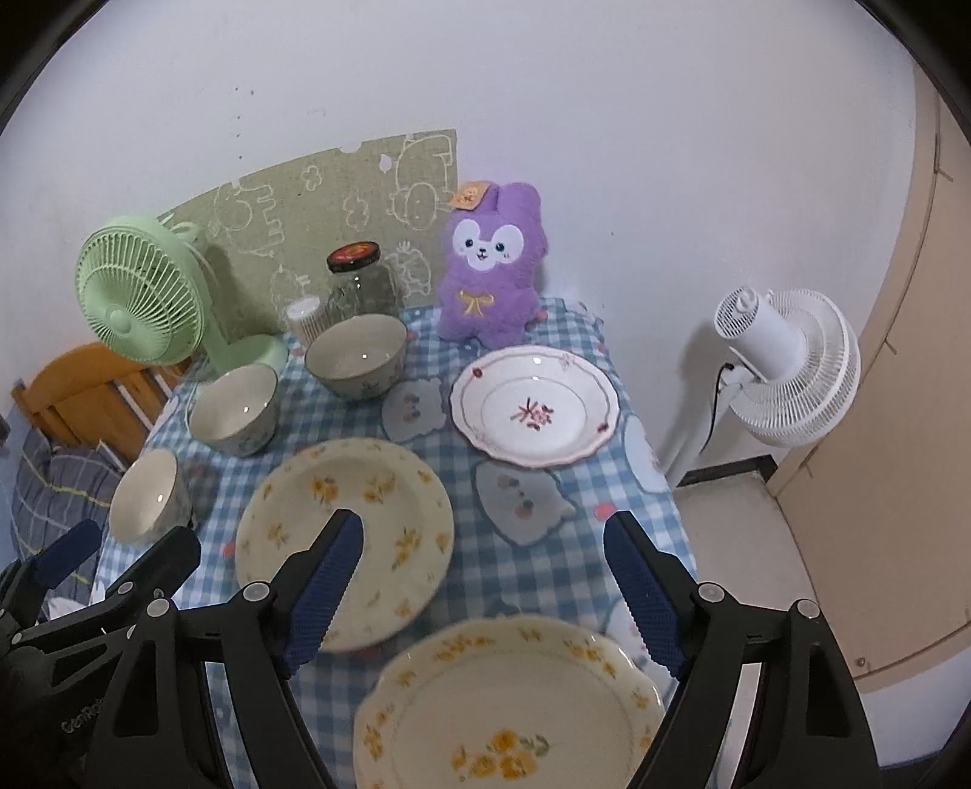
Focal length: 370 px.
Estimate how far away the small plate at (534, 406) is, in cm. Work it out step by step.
Actual size ≈ 17.2 cm
Opposite edges: (451, 406), (618, 406)
Size in pixels = 618 − 451 = 167 px
Depth = focal length × actual size / size in pixels = 370 × 17.2 / 167 = 38.1 cm
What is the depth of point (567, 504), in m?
0.331
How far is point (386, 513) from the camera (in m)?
0.324
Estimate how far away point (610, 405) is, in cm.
37.1
